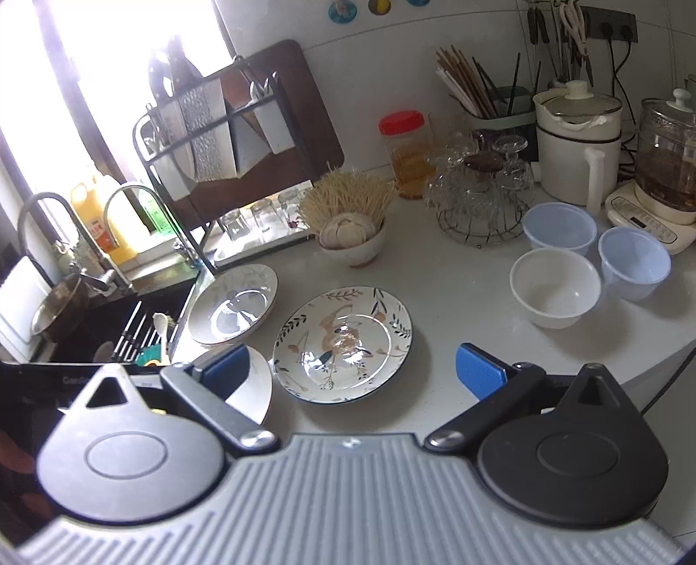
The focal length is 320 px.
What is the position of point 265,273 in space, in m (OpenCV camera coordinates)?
(-0.156, 0.010, 0.566)

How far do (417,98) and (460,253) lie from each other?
357 millimetres

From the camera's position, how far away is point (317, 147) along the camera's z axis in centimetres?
61.1

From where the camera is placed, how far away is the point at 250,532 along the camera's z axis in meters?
0.032

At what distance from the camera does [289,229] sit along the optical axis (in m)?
0.678

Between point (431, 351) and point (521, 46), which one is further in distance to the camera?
point (521, 46)

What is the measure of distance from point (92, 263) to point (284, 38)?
31.13 inches

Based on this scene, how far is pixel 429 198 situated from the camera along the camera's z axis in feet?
1.630

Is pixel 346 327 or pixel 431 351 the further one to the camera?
pixel 346 327

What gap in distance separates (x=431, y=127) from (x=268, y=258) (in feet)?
1.402

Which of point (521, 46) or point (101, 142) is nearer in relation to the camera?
point (521, 46)

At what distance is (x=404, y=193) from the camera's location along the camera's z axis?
66.1cm

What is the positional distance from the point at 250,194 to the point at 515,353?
1.897 feet

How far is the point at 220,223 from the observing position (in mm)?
727

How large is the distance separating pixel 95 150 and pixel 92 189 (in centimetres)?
15.4

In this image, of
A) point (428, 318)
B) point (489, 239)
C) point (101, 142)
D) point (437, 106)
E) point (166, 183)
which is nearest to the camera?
point (428, 318)

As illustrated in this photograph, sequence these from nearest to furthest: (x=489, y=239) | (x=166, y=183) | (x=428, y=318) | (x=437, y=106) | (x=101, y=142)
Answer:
(x=428, y=318), (x=489, y=239), (x=166, y=183), (x=437, y=106), (x=101, y=142)

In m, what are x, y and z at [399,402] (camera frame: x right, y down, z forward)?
(0.054, 0.152, 0.339)

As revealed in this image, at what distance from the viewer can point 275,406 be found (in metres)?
0.383

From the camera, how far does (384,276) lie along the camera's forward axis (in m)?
0.507

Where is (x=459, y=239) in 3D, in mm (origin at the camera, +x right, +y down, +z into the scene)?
(177, -47, 513)

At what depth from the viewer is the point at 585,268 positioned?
1.098 ft

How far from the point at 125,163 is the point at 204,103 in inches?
21.54
